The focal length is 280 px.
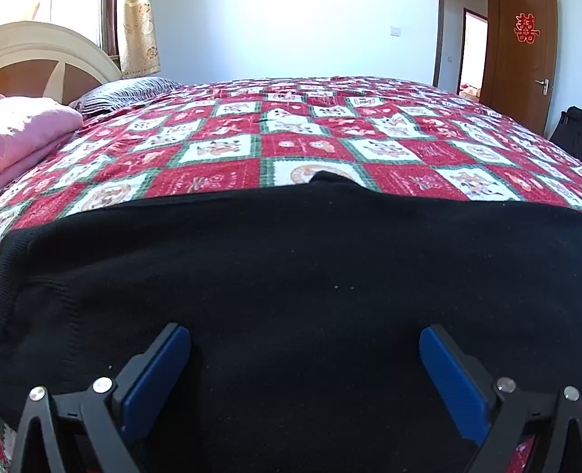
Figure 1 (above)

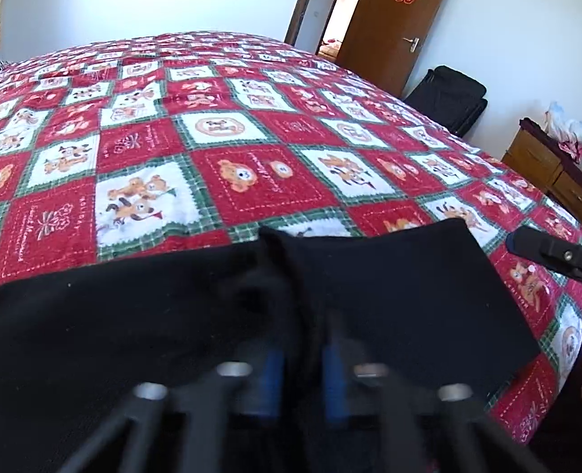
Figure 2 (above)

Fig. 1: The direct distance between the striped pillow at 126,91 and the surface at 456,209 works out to 1244mm.
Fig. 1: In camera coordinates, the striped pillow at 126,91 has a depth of 891mm.
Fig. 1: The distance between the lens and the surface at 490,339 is 97mm.
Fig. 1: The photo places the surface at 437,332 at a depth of 90mm.
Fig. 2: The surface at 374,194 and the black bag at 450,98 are 2110mm apart.
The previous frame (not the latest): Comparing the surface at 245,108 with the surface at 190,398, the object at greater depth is the surface at 245,108.
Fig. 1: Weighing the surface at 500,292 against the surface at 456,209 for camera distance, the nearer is the surface at 500,292.
